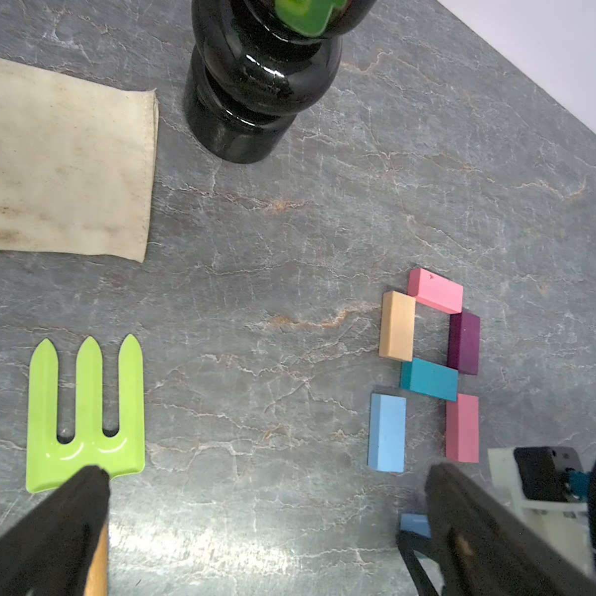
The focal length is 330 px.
1. Which side of the fingers is the tan brick at (x=396, y=324) on, and how far over? Tell me briefly.
About 13 centimeters to the right, I think.
2. What's the lateral misalignment of the dark purple brick at (x=464, y=340) relative to the jaws? Tell me briefly.
Probably 22 centimeters to the right.
3. Forward distance along the tool axis, fingertips to the placed light blue brick at (x=388, y=432)? Tell me briefly.
15 centimeters ahead.
4. I need to point straight at the black vase. How much left/right, how much up/down? Answer in a sentence.
The move is 0 centimeters to the left and 10 centimeters up.
5. Relative to where the hand is now, is the placed light blue brick at (x=388, y=432) left or right? Tell me briefly.
right
6. For alignment with the teal brick at (x=429, y=379), is a rightward move of the end effector required? Return a boolean.
True
7. From the wrist camera, does the green fork show up left or right of the gripper? Tell me briefly.
Left.
8. How far ahead of your fingertips is the dark purple brick at (x=464, y=340), counting only the way the gripper faces? Tell me briefly.
23 centimeters or so.
